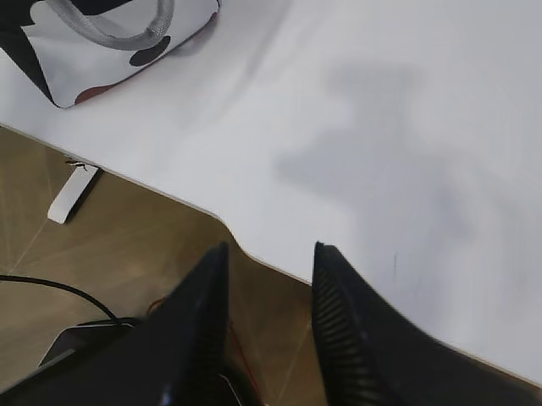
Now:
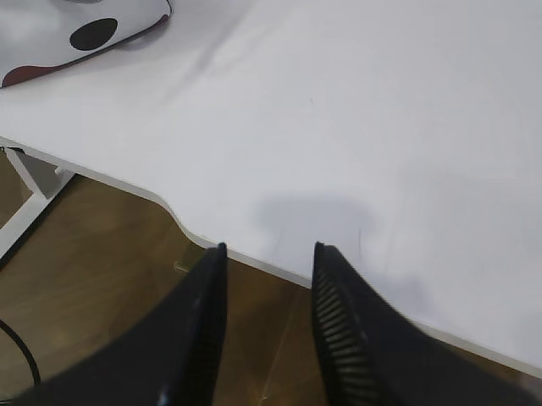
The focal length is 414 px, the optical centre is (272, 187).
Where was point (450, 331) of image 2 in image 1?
[470, 350]
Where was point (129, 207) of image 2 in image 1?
hidden
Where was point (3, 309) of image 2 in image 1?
[86, 241]
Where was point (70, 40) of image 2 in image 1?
[130, 61]
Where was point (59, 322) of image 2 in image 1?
[134, 252]
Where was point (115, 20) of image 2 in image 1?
[168, 37]
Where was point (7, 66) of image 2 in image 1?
[77, 88]
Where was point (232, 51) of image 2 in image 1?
[280, 51]
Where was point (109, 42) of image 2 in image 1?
[163, 53]
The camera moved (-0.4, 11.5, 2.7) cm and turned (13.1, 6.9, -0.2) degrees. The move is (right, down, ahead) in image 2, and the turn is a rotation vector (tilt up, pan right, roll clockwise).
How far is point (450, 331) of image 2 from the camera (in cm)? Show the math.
Match in image 1: (470, 350)
Lens distortion: small
Corrected for the turn = (470, 350) rotated by (-13.1, -6.9, 0.2) degrees = (431, 461)
Shift in y = 461 - 331 = 130 px
Pixels from centre = 461 - 187 = 274 px
Depth = (focal length * move down - pixels from centre * move ahead) / shift = (414 * 11.5 - 274 * 2.7) / 130 = (4761 - 739.8) / 130 = 4021.2 / 130 = 30.9 cm
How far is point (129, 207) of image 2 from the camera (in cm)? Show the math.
Match in image 1: hidden, so can't triangulate
Depth: about 131.1 cm
